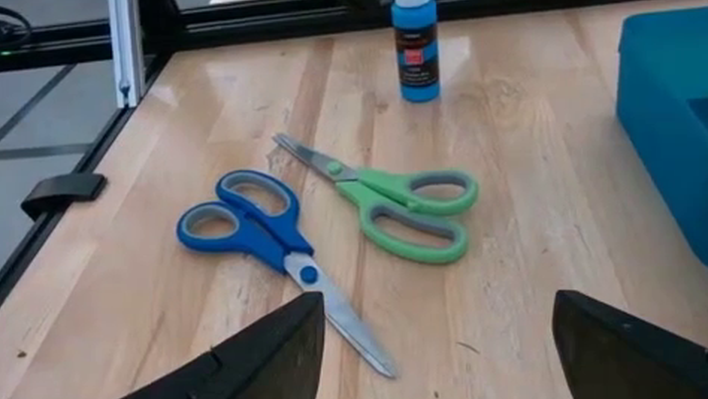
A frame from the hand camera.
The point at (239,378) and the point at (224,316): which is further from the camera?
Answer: the point at (224,316)
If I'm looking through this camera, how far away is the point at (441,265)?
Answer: approx. 11.0 inches
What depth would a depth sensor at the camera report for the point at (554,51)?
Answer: approx. 17.1 inches
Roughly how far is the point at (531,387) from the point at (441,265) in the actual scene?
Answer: approx. 3.4 inches
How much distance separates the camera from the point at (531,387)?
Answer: approx. 8.5 inches
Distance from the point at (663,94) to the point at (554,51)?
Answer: approx. 7.4 inches
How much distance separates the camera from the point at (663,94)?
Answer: approx. 10.4 inches
